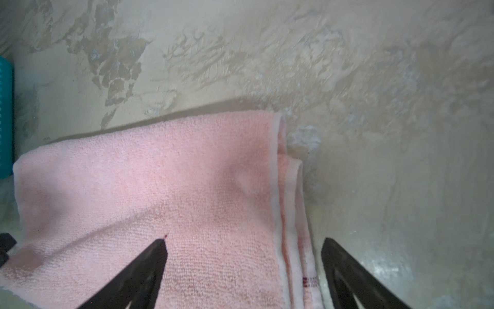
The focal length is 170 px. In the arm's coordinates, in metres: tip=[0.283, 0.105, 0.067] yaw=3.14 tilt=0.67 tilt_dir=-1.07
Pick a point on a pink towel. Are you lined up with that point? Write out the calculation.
Pink towel: at (196, 181)
Where the gripper would land if it went straight down: (259, 230)
Error right in the image ≈ -0.052 m
Error up in the image ≈ 0.033 m
Image right, in the arm's axes = (cos(yaw), sin(yaw)) = (cos(3.14), sin(3.14)) = (-1.000, 0.002)
Image up, in the arm's axes = (-sin(yaw), cos(yaw)) = (-0.002, -1.000)
Move = error right * image right + error up * image up = -0.052 * (-1.000, 0.002) + 0.033 * (-0.002, -1.000) = (0.052, -0.033) m
Goal = tip + move = (0.283, 0.105) + (0.052, -0.033) = (0.335, 0.072) m
Length of the move = sqrt(0.052^2 + (-0.033)^2) = 0.062 m
Lined up (within 0.02 m)? 0.062 >= 0.02, so no
